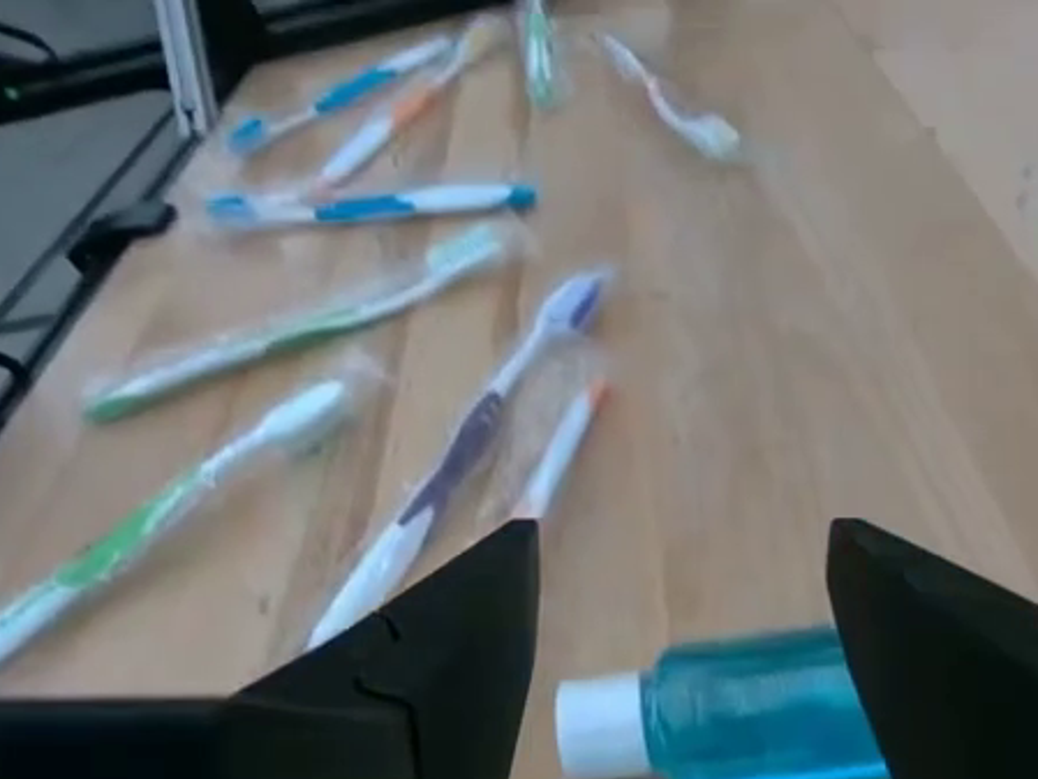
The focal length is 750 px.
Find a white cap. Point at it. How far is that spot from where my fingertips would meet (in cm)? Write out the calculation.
Where the fingertips would meet: pixel (684, 547), depth: about 10.9 cm
White cap: pixel (599, 717), depth: about 16.7 cm
Forward = object depth - fingertip depth = 16.7 - 10.9 = 5.8 cm
Right of the fingertips: about -1.3 cm
Down from the fingertips: about 4.8 cm
Distance = sqrt(forward^2 + right^2 + down^2) = sqrt(5.8^2 + (-1.3)^2 + 4.8^2) = 7.6 cm
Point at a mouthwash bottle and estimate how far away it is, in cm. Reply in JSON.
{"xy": [733, 720], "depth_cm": 16.2}
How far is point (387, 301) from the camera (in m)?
0.319
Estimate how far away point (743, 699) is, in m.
0.164
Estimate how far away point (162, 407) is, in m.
0.306
